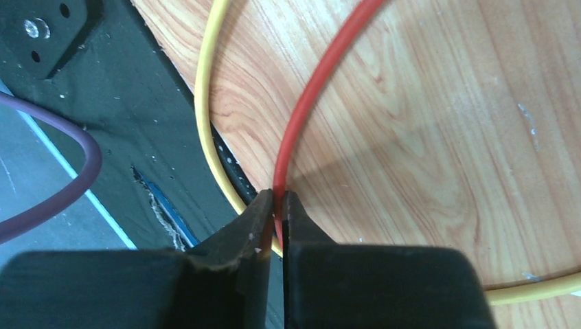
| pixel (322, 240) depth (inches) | 3.3 |
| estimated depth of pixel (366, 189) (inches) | 5.3 |
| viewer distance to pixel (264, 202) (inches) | 4.8 |
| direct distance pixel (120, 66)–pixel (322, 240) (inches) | 5.5 |
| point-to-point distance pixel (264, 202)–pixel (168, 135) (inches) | 3.0 |
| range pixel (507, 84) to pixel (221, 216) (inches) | 5.8 |
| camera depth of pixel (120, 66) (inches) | 6.0 |
